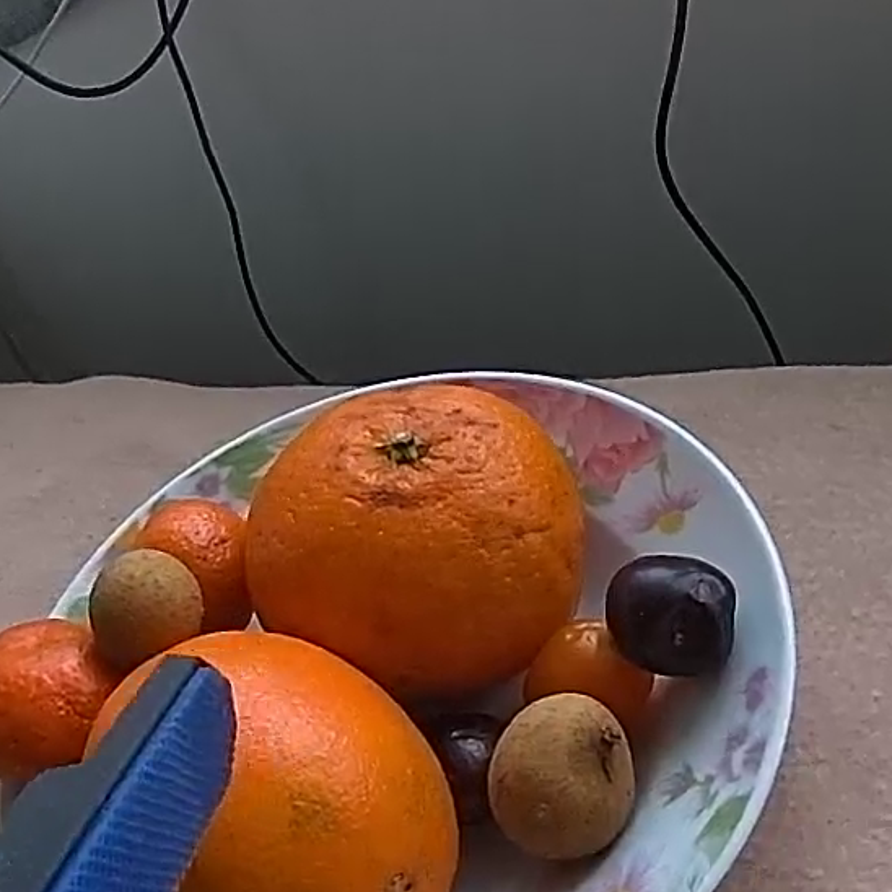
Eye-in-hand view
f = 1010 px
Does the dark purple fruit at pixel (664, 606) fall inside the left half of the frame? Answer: No.
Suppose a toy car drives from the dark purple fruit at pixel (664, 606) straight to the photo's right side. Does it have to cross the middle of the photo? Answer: No.
